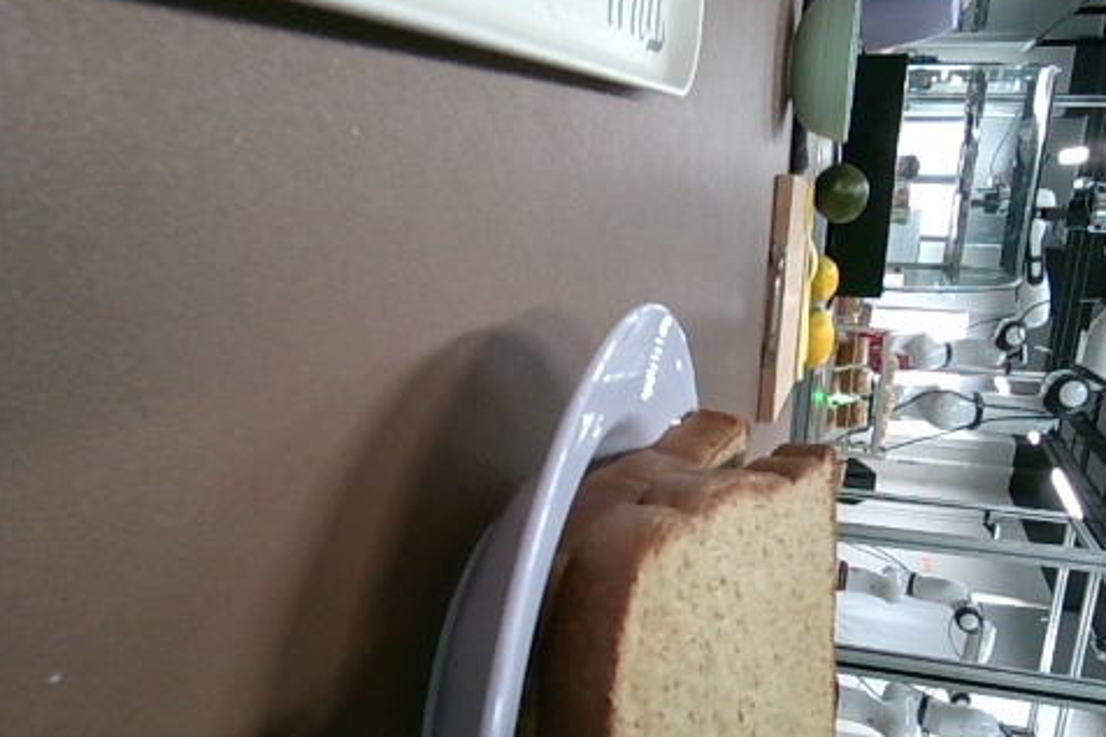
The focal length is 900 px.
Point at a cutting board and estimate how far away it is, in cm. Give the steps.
Pixel: (784, 335)
Edge pixels: (778, 414), (796, 177)
Size in the image = √((796 - 778)² + (414 - 177)²) = 238 px
Actual size ≈ 24.0 cm
Distance from the camera = focal length · actual size / size in the image = 900 · 24.0 / 238 = 90.8 cm
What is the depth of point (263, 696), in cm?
13.9
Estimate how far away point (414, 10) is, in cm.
14.8
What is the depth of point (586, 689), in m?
0.17
